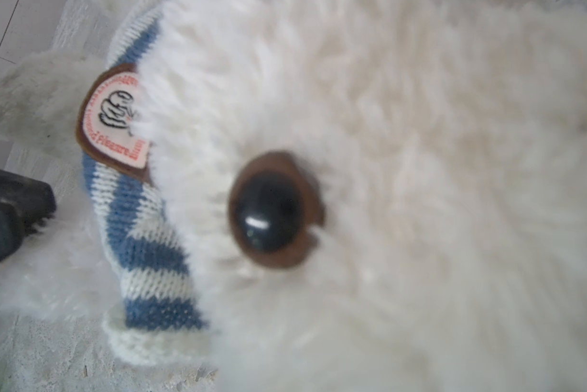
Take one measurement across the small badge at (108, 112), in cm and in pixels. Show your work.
True span: about 3.3 cm
Edge pixels: (102, 74), (117, 169)
Apparent span = sqrt((117 - 102)^2 + (169 - 74)^2) = 96 px
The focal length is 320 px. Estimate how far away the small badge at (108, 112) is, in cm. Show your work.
Distance from the camera = focal length * true span / apparent span = 320 * 3.3 / 96 = 11.0 cm
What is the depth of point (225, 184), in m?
0.068
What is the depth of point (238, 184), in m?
0.063
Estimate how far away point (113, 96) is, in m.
0.109
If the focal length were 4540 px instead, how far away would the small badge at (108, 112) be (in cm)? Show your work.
Distance from the camera = focal length * true span / apparent span = 4540 * 3.3 / 96 = 156.1 cm
